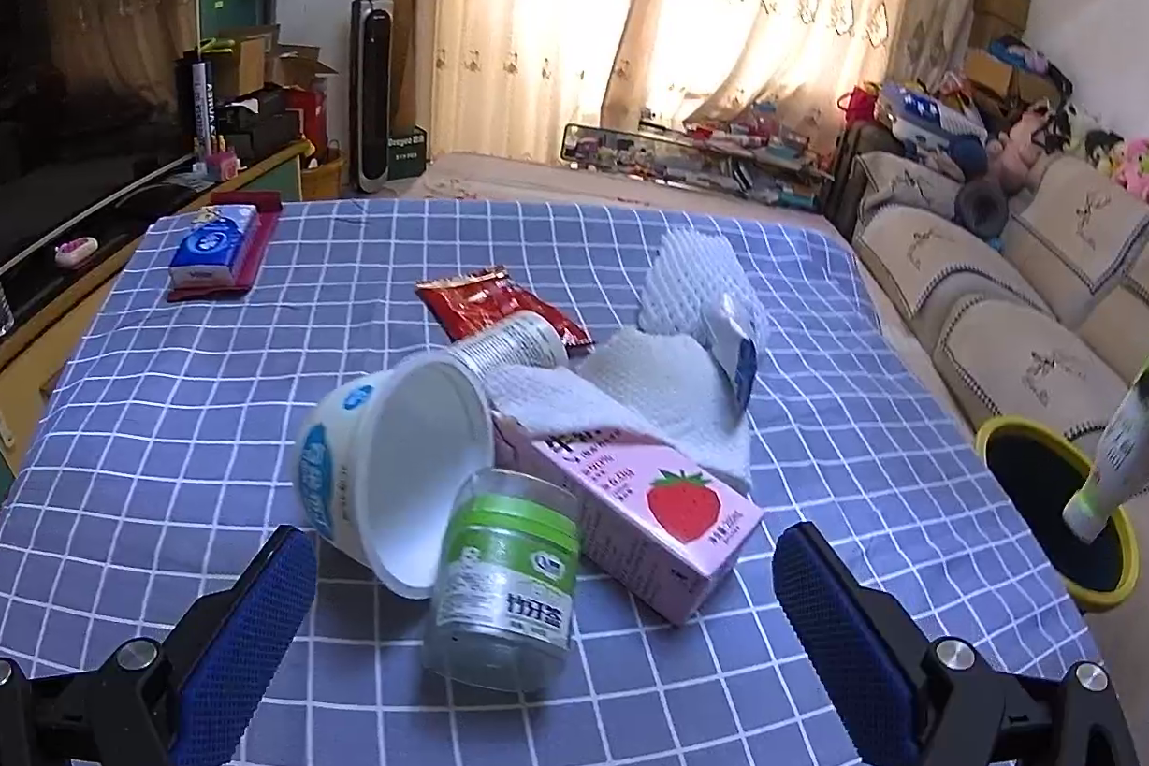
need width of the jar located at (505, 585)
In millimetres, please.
48 millimetres.
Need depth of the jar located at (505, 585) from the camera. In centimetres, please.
17.6 centimetres.
